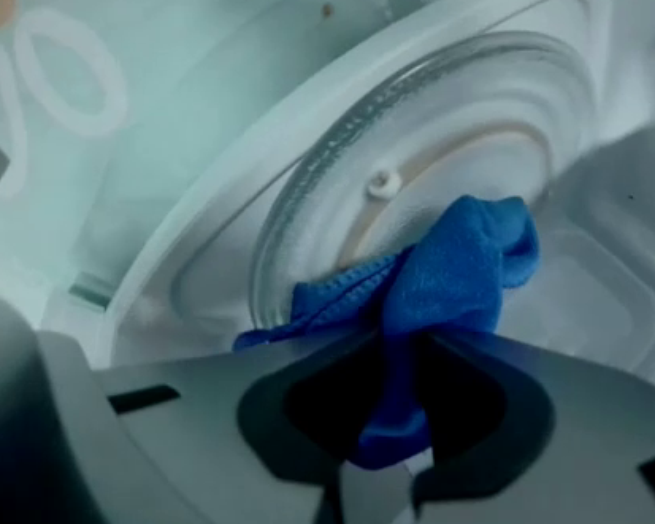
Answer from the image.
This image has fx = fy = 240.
> Straight-line distance, point (195, 97) to the blue cloth @ (457, 262)?
A: 0.124 meters
B: 0.083 meters
A: 0.124 meters
> How much more remote from the camera is point (582, 207) than the blue cloth @ (457, 262)?
A: 0.057 meters
B: 0.083 meters
A: 0.057 meters
> How far do you reckon point (405, 405) is from point (373, 186)?
A: 0.103 meters
B: 0.264 meters
C: 0.164 meters
A: 0.103 meters
> quick check: point (195, 97) or point (505, 21) closer to cam?
A: point (195, 97)
B: point (505, 21)
B: point (505, 21)
